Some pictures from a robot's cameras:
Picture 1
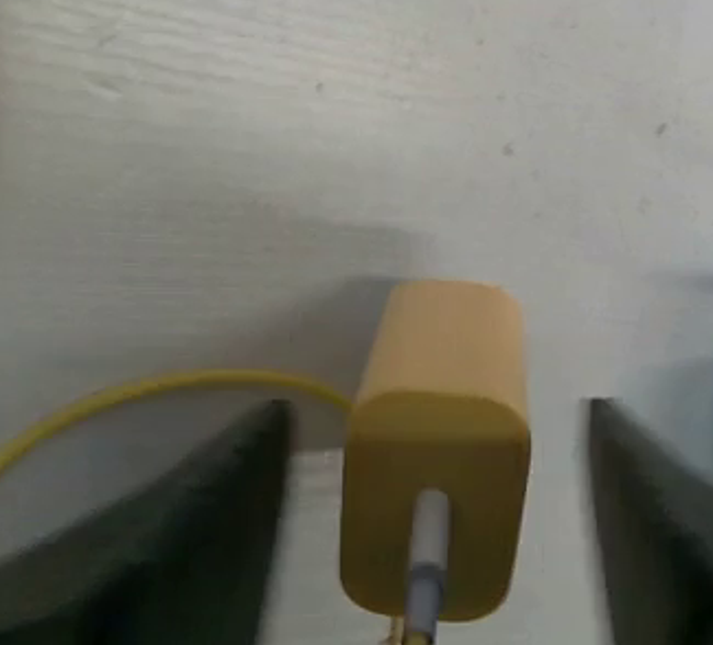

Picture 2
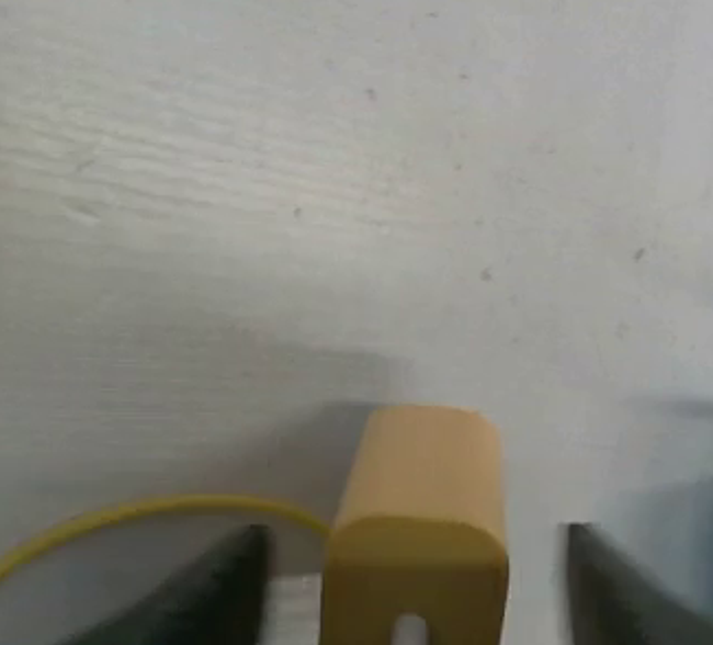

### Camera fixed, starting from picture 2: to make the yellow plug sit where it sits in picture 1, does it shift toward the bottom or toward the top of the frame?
Toward the top

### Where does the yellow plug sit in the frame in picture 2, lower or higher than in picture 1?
Lower

